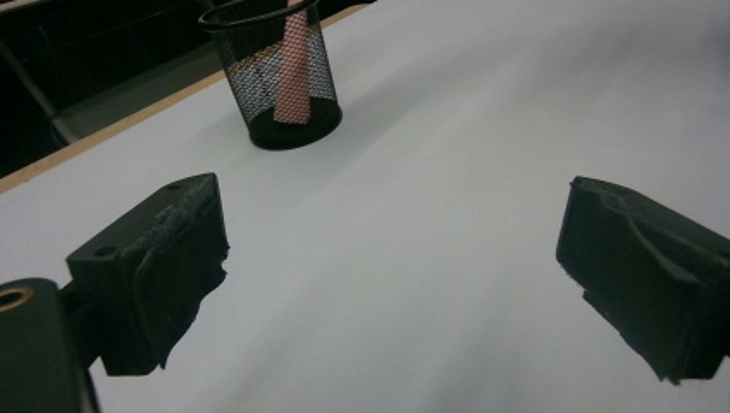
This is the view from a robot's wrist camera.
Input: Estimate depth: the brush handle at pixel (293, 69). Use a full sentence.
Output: The z-distance from the camera to the brush handle at pixel (293, 69) is 0.271 metres.
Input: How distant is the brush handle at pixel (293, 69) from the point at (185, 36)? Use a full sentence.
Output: Going straight from the point at (185, 36) to the brush handle at pixel (293, 69) covers 1.722 metres.
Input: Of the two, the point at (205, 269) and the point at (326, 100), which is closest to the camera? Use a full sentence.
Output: Of the point at (205, 269) and the point at (326, 100), the camera is closer to the point at (205, 269).
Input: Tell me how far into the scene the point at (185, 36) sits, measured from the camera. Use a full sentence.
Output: The point at (185, 36) sits 1.668 metres from the camera.
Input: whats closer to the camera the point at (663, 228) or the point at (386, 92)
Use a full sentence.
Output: Of the point at (663, 228) and the point at (386, 92), the camera is closer to the point at (663, 228).
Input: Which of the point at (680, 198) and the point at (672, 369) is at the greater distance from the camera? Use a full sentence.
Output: Of the two, the point at (680, 198) and the point at (672, 369), the farther is the point at (680, 198).
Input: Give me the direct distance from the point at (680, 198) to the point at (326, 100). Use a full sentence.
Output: The Euclidean distance from the point at (680, 198) to the point at (326, 100) measures 0.241 metres.
